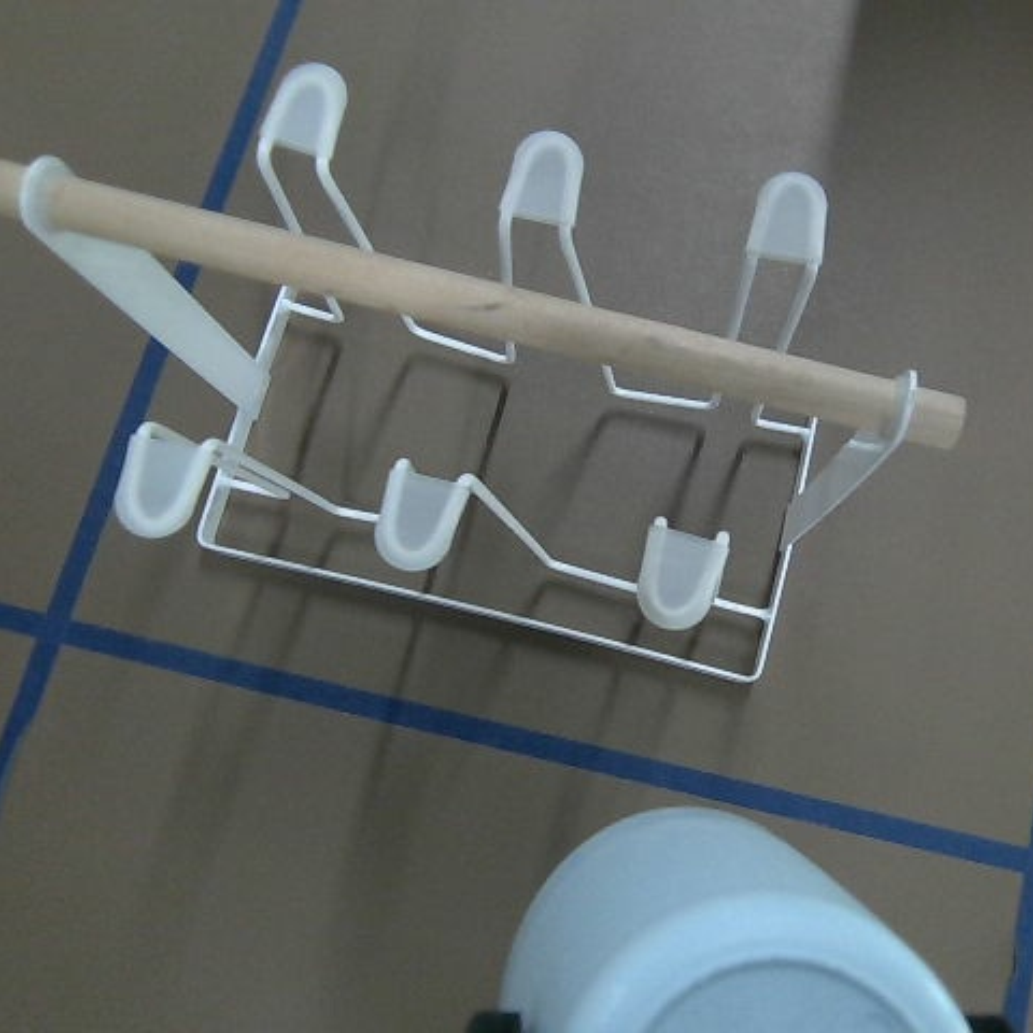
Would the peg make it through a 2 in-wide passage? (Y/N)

Y

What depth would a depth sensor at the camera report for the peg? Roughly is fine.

10 in

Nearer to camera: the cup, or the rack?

The cup

